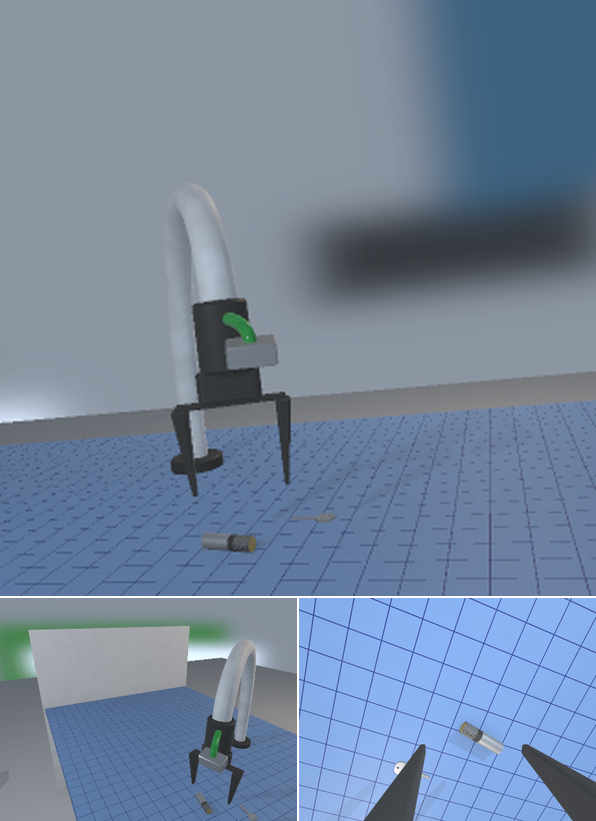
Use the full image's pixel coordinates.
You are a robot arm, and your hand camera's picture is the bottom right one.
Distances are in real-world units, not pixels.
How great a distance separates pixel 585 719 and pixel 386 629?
305mm

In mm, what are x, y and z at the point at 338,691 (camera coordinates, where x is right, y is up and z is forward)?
(-147, 24, 214)

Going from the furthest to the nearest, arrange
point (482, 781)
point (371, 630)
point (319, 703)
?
point (482, 781) > point (319, 703) > point (371, 630)

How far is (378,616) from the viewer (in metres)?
0.19

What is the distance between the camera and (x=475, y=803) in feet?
0.88

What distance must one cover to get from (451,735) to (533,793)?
0.581ft

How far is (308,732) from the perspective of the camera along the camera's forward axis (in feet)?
0.74

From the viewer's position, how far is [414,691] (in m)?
0.22

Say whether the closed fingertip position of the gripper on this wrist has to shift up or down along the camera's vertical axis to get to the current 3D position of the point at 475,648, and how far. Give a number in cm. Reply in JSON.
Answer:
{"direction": "up", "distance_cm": 11.9}

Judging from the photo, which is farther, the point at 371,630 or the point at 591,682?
the point at 591,682

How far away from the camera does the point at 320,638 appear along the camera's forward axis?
0.646 ft

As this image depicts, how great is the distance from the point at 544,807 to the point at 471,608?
334mm

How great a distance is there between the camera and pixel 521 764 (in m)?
0.25

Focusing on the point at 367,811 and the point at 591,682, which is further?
the point at 367,811

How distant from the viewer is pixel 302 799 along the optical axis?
10.00 inches

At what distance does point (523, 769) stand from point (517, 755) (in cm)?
2.9

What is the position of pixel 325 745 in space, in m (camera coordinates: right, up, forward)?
(-0.178, -0.052, 0.233)

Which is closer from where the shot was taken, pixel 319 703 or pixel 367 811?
pixel 319 703

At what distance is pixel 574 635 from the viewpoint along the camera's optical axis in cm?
20.8

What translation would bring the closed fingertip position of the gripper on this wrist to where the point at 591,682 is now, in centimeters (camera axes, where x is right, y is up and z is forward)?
(17.5, 7.8, 6.2)

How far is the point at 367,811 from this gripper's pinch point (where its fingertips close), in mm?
229

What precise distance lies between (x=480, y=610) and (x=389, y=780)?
0.27 metres

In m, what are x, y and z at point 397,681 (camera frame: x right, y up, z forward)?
(-0.067, 0.038, 0.214)

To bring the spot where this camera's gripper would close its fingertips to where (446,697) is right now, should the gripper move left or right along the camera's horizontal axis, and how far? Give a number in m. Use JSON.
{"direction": "left", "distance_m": 0.028}

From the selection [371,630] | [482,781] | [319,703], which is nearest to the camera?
[371,630]

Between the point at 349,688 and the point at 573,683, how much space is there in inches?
12.14

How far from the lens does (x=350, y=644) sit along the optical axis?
200 mm
